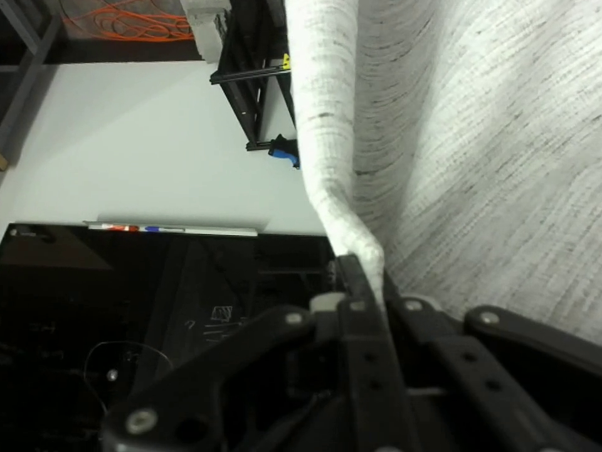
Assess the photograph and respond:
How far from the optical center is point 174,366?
1346 millimetres

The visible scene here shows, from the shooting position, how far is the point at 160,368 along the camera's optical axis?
1346mm

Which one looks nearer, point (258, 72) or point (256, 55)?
point (258, 72)

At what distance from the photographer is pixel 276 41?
1.81 metres

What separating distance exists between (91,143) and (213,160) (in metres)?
0.55

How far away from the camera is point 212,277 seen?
1465 mm

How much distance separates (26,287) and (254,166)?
90.3 centimetres

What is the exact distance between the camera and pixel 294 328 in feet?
0.38

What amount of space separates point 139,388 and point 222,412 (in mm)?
1386

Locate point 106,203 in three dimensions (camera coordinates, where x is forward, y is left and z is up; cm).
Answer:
(167.6, 72.8, 8.6)

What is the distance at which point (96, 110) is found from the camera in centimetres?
191.0

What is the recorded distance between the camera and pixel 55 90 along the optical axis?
78.99 inches

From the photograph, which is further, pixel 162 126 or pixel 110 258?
pixel 162 126

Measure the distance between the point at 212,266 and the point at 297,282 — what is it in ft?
0.94

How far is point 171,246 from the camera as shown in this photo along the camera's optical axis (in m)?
1.54

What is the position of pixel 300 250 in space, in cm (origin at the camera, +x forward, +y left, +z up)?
(147.3, 0.5, -7.9)

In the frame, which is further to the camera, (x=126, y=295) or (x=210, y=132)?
(x=210, y=132)

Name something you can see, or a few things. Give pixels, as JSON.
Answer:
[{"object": "grey-white woven curtain", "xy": [527, 138]}]
